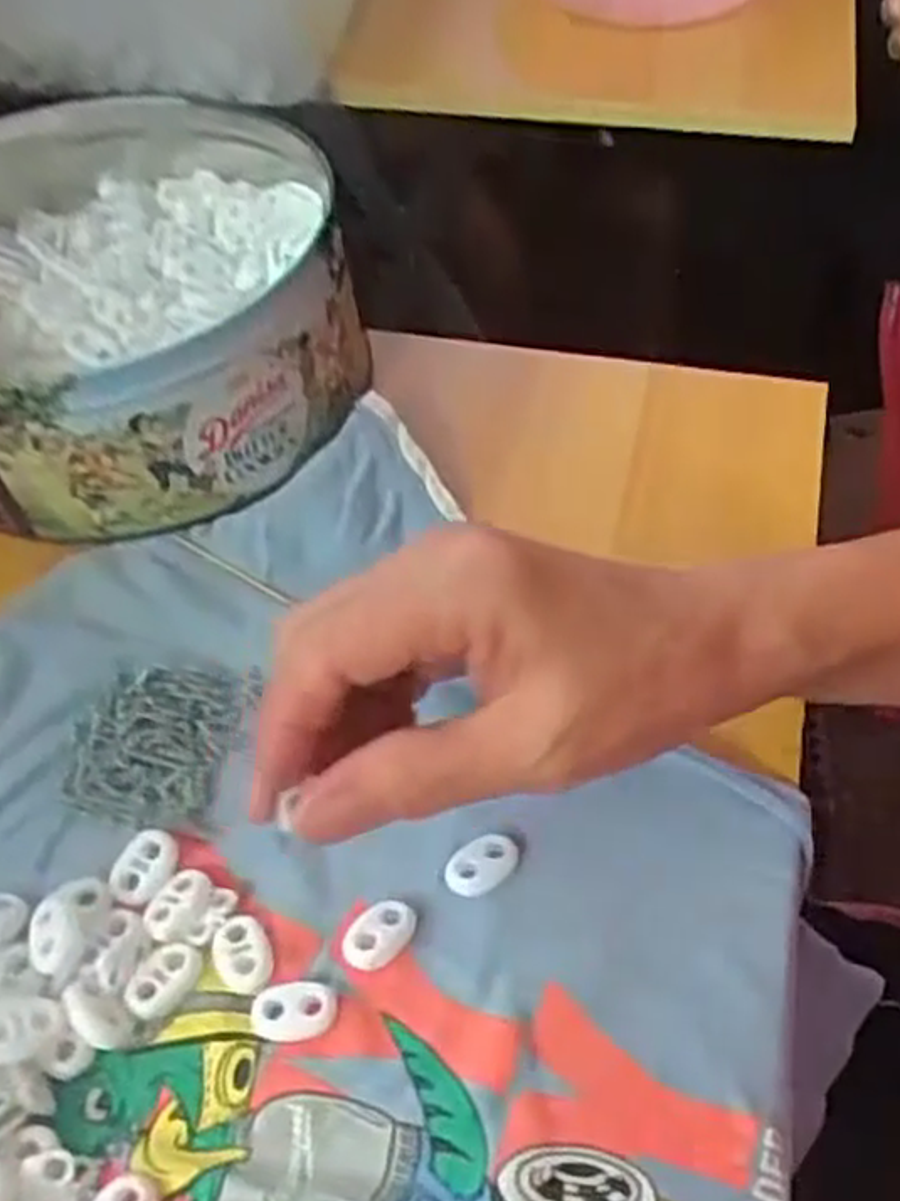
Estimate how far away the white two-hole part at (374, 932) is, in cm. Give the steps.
Edge pixels: (408, 905), (348, 965)
Real size ≈ 2.4 cm
Size in pixels = √((408 − 348)² + (965 − 905)²) = 85 px
Focal length ≈ 1130 px
Depth = focal length × real size / size in pixels = 1130 × 2.4 / 85 = 31.9 cm
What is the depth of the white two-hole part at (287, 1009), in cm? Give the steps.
Edge pixels: (249, 1012), (337, 1012)
Real size ≈ 2.4 cm
Size in pixels = 337 − 249 = 88 px
Depth = focal length × real size / size in pixels = 1130 × 2.4 / 88 = 30.8 cm
